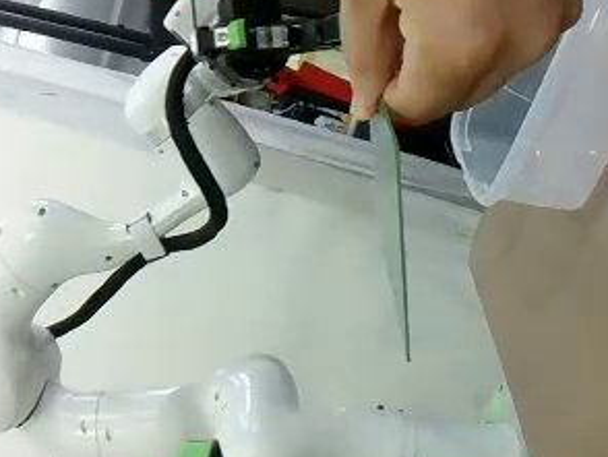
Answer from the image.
[request] i need the depth for the point at <23, 52>
I need it in cm. Number only.
[reply] 220.0
[request] Is the point at <487, 286> or is the point at <286, 36> the farther one from the camera?
[reply] point at <487, 286>
[request] Distance of the point at <127, 441> relative to the point at <286, 36>? I need it in cm. Number only.
[reply] 50.5
[request] The point at <141, 164> — depth? I need it in cm. Number only.
[reply] 189.5
[request] Need depth of the point at <497, 187> from the camera. I need it in cm. Number only.
[reply] 63.2
[request] How far does the camera sit from the point at <513, 102>? I need it in cm. Number only.
[reply] 76.9
[request] What distance separates the point at <141, 164> from the point at <23, 52>? I need it in cm. Number only.
[reply] 67.7
[request] camera to the point at <127, 441> distance pls
I need it in cm. Number only.
[reply] 86.0
